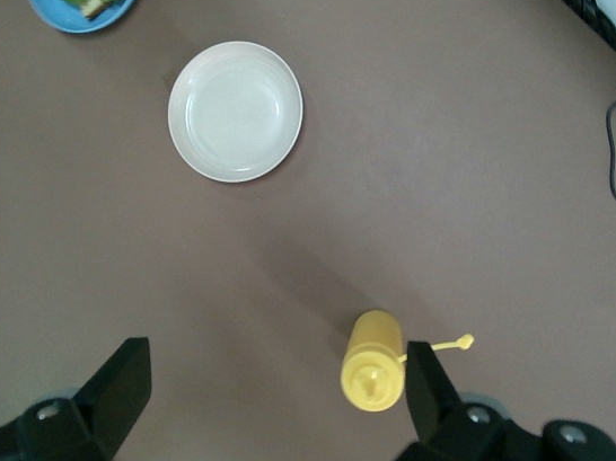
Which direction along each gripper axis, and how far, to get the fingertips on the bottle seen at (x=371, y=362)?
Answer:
7.4 cm right, then 14.1 cm down, then 25.6 cm forward
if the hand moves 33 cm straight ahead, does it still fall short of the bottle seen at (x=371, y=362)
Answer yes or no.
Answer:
no
